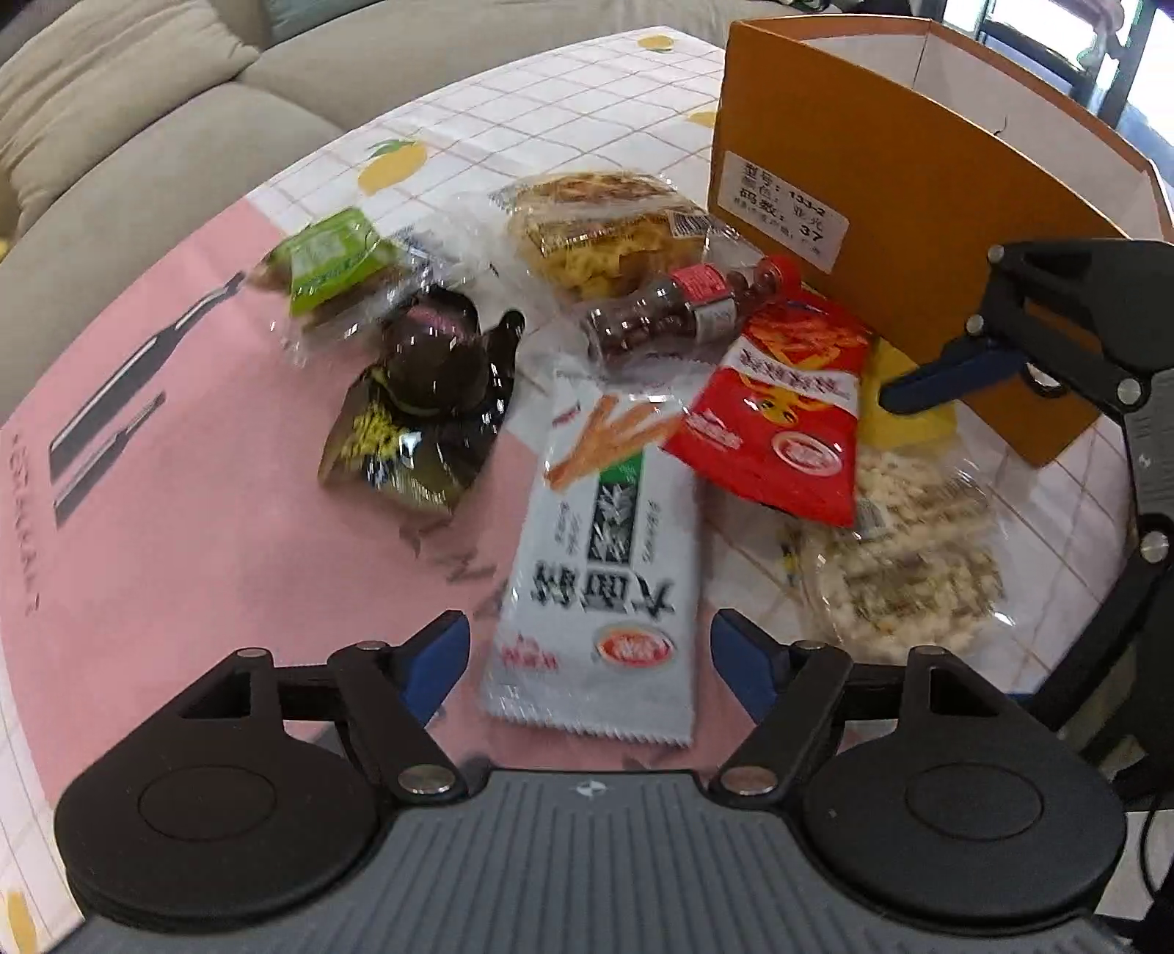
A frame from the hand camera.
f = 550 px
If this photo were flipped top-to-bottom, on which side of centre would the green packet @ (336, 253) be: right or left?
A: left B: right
A

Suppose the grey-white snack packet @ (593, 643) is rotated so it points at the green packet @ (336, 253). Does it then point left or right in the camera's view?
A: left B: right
A

